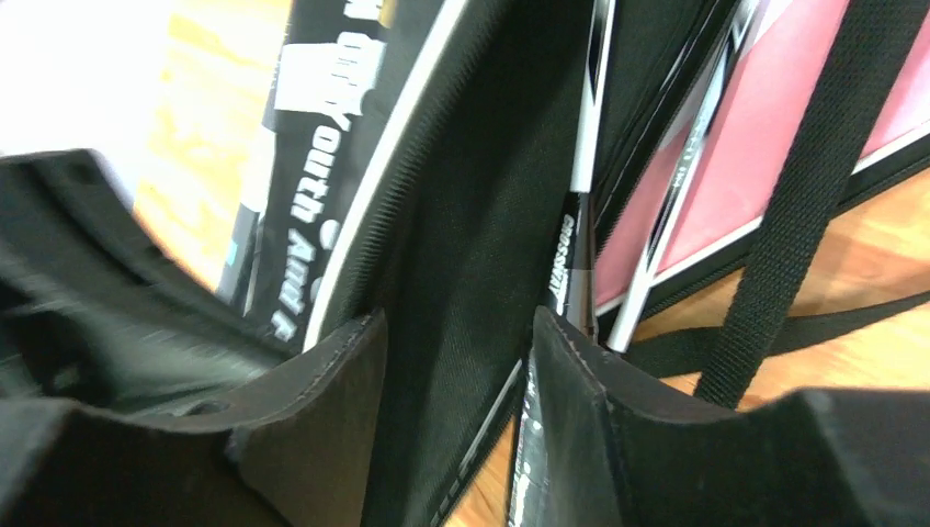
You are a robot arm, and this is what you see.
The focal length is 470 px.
- Is the black strap at (880, 26) beyond where the jaws end up after a 9cm advance along their pointing direction? (Y/N)
- N.
- right of the claw: the black strap at (880, 26)? (Y/N)
- Y.
